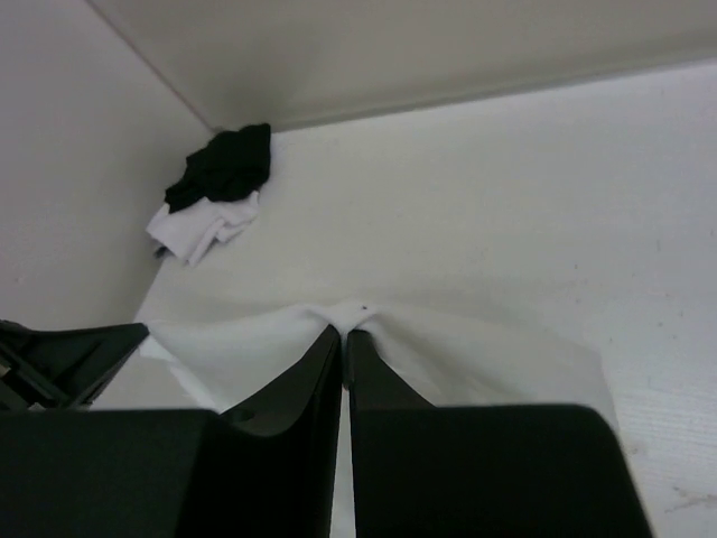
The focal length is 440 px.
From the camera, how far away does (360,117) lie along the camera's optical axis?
718mm

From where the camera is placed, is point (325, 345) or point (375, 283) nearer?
point (325, 345)

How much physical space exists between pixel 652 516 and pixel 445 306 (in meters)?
0.25

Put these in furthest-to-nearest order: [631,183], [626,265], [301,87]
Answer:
[301,87] > [631,183] > [626,265]

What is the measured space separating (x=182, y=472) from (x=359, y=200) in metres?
0.60

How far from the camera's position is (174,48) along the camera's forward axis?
30.02 inches

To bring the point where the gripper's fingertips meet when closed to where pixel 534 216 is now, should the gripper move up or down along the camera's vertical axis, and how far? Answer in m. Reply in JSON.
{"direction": "up", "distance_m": 0.082}

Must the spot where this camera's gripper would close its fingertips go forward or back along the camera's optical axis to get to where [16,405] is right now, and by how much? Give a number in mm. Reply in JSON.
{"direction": "forward", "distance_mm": 173}

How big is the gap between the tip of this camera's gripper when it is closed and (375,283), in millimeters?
399

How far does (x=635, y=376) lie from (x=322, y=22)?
0.59m

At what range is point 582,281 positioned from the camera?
0.43 meters

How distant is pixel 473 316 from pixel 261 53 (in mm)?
545

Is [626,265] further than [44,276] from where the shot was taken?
No

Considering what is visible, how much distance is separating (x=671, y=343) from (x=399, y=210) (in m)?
0.33

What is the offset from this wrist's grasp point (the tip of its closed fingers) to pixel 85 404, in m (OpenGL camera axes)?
(-0.226, -0.091, -0.218)

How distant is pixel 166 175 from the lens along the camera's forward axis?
2.906 ft

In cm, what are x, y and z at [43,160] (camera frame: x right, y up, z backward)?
(-50.4, 17.8, -69.1)

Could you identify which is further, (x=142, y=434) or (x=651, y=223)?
(x=651, y=223)

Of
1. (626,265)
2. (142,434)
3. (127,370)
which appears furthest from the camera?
(127,370)

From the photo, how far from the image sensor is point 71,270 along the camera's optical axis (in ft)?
2.42

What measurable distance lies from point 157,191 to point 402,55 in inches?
21.36

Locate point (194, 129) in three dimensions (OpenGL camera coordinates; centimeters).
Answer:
(-35.6, 30.8, -93.9)

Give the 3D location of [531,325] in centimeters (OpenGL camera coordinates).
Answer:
(17.1, -5.2, -43.8)

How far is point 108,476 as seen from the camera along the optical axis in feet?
0.10

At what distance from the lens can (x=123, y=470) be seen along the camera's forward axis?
1.23 inches

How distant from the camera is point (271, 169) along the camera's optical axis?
752 millimetres

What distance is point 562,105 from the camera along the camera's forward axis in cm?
53.9
